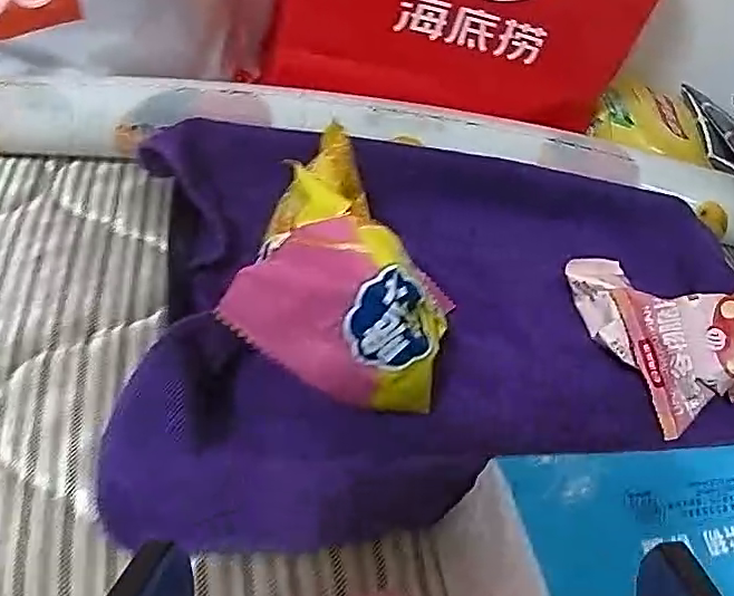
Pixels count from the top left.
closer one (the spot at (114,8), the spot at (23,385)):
the spot at (23,385)
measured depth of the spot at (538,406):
30.0 centimeters
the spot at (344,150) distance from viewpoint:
29.9 centimeters
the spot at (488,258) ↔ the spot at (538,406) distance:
10.2 centimeters
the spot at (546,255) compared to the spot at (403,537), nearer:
the spot at (403,537)
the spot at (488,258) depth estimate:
37.3 centimeters
